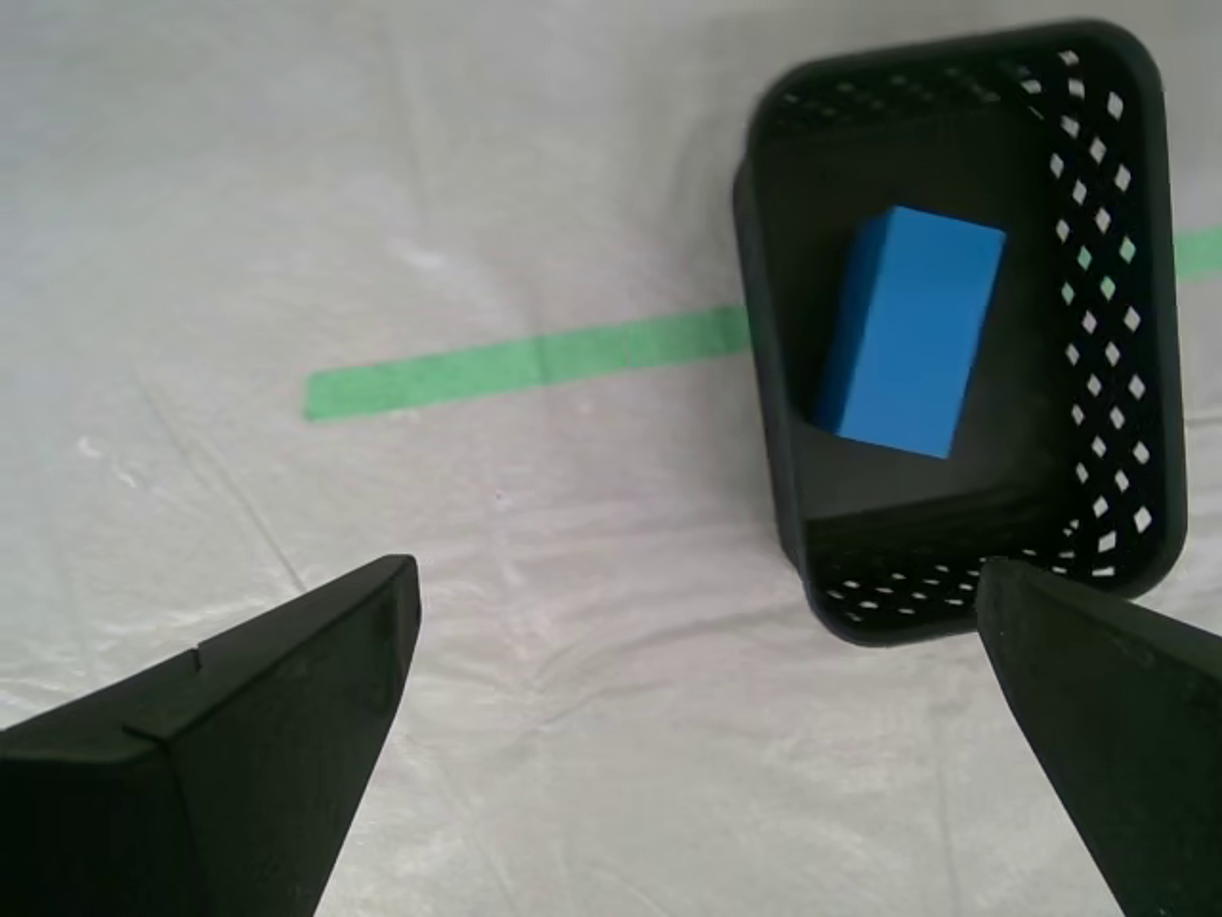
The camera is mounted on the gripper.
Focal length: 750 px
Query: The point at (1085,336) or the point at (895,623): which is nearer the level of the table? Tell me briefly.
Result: The point at (1085,336) is lower.
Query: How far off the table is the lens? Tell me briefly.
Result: It's 29.9 centimetres up.
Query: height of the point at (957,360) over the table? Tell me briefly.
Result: It's 4.3 centimetres up.
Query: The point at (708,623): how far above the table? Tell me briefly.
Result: It's 0.0 centimetres up.
